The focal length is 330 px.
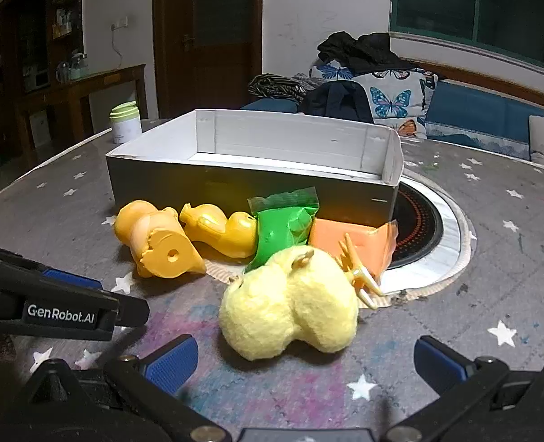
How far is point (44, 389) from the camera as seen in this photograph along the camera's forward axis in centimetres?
6.6

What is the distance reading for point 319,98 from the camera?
1.298 meters

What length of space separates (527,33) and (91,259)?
303.6 centimetres

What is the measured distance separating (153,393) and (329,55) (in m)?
1.919

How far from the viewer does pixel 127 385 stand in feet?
0.235

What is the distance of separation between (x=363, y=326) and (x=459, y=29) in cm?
273.2

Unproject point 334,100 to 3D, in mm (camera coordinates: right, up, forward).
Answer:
(244, 498, 1298)

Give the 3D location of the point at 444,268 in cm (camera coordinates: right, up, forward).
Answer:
(14.9, -3.9, 26.0)

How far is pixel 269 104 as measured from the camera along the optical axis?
1.508 m

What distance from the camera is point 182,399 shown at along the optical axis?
0.163 m

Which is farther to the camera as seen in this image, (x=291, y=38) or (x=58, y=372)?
(x=291, y=38)

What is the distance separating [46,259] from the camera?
0.930ft

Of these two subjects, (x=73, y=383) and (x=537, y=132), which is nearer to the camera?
(x=73, y=383)

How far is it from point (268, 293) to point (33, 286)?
116mm

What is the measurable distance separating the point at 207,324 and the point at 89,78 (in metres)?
2.207

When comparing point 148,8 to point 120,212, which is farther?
point 148,8

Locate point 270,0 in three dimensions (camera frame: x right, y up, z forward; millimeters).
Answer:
(-49, 1414, 1797)

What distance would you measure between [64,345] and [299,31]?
6.913 ft

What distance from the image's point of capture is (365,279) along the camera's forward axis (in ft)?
0.622

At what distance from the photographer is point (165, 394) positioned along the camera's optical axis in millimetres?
70

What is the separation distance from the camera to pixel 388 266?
26.5cm

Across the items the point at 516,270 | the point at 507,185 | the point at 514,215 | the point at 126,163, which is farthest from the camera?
the point at 507,185

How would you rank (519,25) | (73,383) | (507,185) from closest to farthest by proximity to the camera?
(73,383), (507,185), (519,25)
